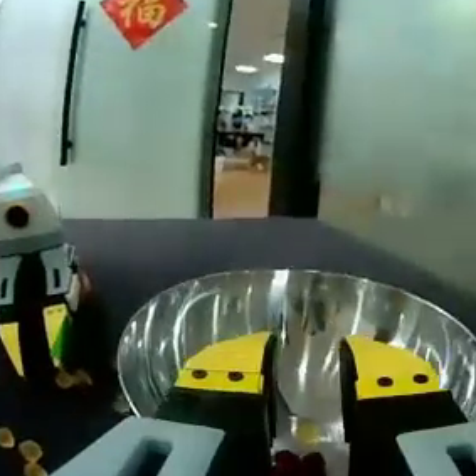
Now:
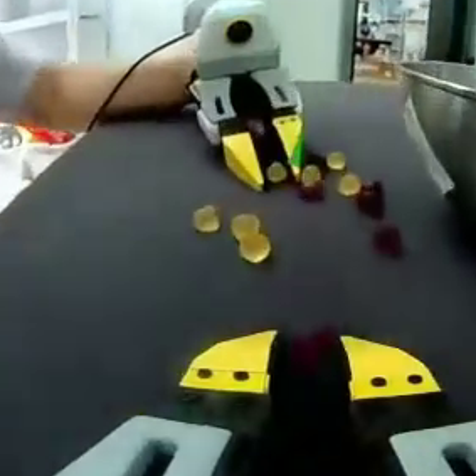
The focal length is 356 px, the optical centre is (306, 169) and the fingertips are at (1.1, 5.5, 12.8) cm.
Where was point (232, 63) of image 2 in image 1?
[19, 243]
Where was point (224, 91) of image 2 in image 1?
[12, 272]
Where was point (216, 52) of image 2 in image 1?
[3, 233]
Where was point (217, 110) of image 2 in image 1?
[1, 293]
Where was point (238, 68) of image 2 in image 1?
[25, 248]
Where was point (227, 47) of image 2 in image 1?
[11, 230]
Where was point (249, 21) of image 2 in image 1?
[24, 206]
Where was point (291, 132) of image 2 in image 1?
[56, 323]
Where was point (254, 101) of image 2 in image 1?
[34, 286]
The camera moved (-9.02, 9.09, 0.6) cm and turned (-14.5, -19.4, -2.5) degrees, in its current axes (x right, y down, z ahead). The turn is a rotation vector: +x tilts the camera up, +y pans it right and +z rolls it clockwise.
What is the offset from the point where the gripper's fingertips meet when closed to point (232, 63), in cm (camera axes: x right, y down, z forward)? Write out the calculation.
Match in image 1: (19, 243)
Lens distortion: too large to triangulate
Depth by eye ≈ 30.5 cm
Right of the camera ≈ -6.6 cm
Down from the camera ≈ -9.5 cm
Offset = (right, down, depth) - fingertips = (-6.6, -9.5, 30.5) - (1.1, 5.5, 12.8) = (-7.7, -15.0, 17.7) cm
Between the fingers? no
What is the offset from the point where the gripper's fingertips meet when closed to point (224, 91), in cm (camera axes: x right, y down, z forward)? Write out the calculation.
Match in image 1: (12, 272)
Lens distortion: too large to triangulate
Depth by eye ≈ 29.9 cm
Right of the camera ≈ -7.2 cm
Down from the camera ≈ -6.7 cm
Offset = (right, down, depth) - fingertips = (-7.2, -6.7, 29.9) - (1.1, 5.5, 12.8) = (-8.3, -12.2, 17.1) cm
Between the fingers? no
